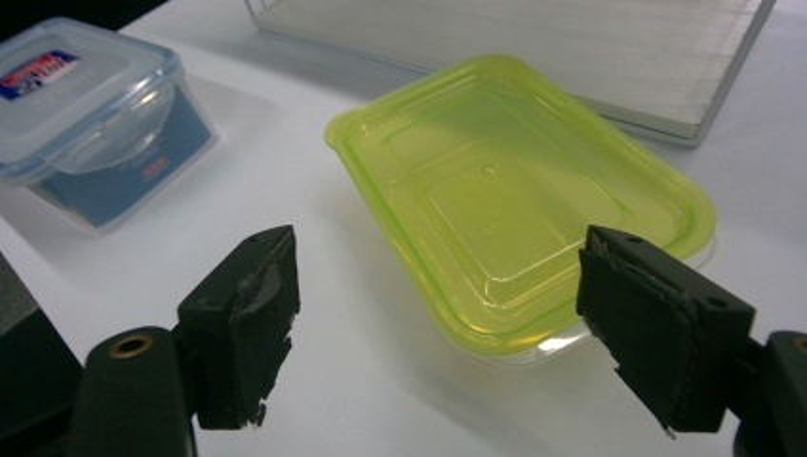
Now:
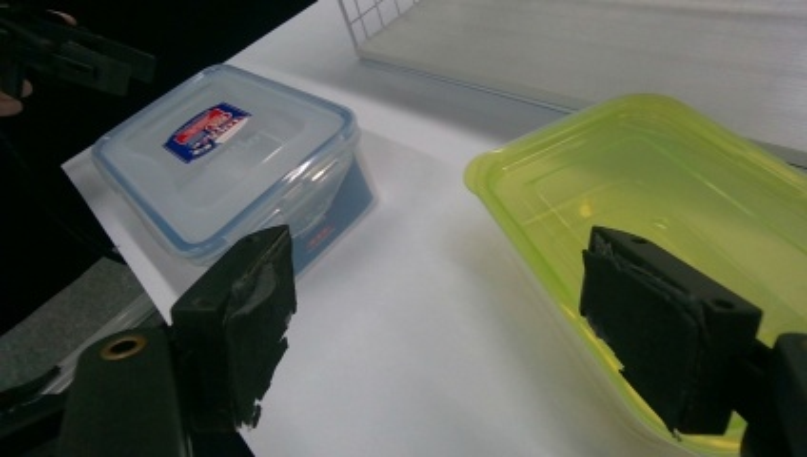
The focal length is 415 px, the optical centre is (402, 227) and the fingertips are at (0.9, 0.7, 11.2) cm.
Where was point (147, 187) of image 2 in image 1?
out of view
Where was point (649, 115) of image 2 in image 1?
[496, 74]
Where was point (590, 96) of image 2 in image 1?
[451, 58]
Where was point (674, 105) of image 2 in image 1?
[517, 65]
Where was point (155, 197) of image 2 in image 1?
out of view
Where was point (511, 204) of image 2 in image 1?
[366, 159]
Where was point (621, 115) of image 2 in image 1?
[472, 74]
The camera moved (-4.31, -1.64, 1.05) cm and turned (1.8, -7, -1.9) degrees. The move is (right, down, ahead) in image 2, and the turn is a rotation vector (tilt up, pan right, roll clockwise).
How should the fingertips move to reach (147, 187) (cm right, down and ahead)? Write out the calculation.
Same point in image 1: out of view, so can't triangulate
Estimated depth ≈ 24.4 cm
Right of the camera = (x - centre x) · depth / focal length = (147 - 402) · 24.4 / 415 = -15.0 cm
Down from the camera = (y - centre y) · depth / focal length = (187 - 227) · 24.4 / 415 = -2.4 cm
Offset = (right, down, depth) - fingertips = (-15.0, -2.4, 24.4) - (0.9, 0.7, 11.2) = (-15.9, -3.1, 13.2) cm
Between the fingers? no
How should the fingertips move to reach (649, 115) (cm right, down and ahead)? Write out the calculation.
Same point in image 1: (496, 74)
Lens distortion: small
With the camera's turn undone = (496, 74) rotated by (-1.8, 7, 1.9) degrees = (555, 87)
Parallax in x = 555 - 649 = -94 px
Pixels from centre = 555 - 402 = 153 px
Depth = (focal length · move right - pixels from centre · move ahead) / parallax = (415 · (-4.31) - 153 · 1.05) / (-94) = (-1788.65 - 160.65) / (-94) = -1949.3 / (-94) = 20.7 cm
Right of the camera = (x - centre x) · depth / focal length = (649 - 402) · 20.7 / 415 = 12.3 cm
Down from the camera = (y - centre y) · depth / focal length = (115 - 227) · 20.7 / 415 = -5.6 cm
Offset = (right, down, depth) - fingertips = (12.3, -5.6, 20.7) - (0.9, 0.7, 11.2) = (11.4, -6.3, 9.5) cm
Between the fingers? no
